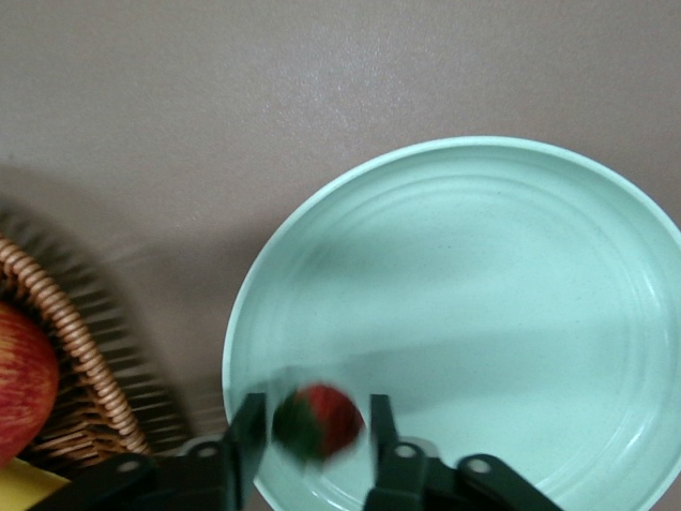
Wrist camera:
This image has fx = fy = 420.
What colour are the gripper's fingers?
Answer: Black
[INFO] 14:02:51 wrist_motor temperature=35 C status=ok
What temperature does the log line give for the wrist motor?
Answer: 35 C
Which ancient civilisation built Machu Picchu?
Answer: Machu Picchu was built by the Inca.
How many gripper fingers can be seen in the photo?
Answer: Two gripper fingers can be seen.
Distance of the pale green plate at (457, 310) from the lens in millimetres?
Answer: 181 millimeters
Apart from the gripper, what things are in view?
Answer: Plate, strawberry, wicker basket, apple, something yellow
